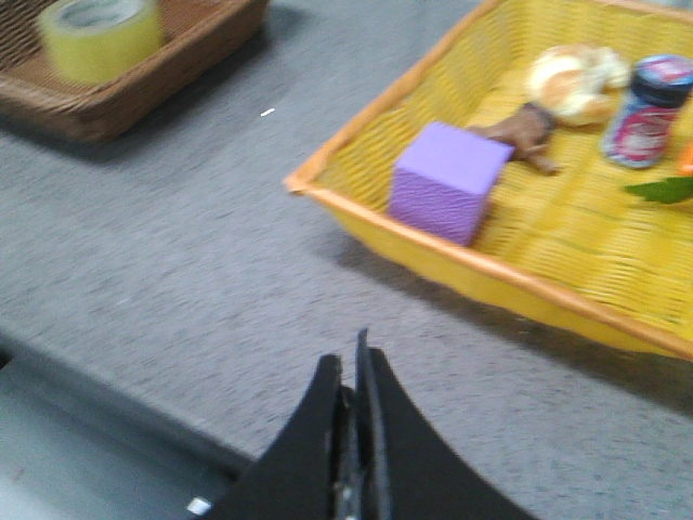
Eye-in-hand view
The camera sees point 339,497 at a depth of 7.0 centimetres.
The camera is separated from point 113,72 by 52.9 centimetres.
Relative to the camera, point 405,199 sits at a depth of 36.0 centimetres.
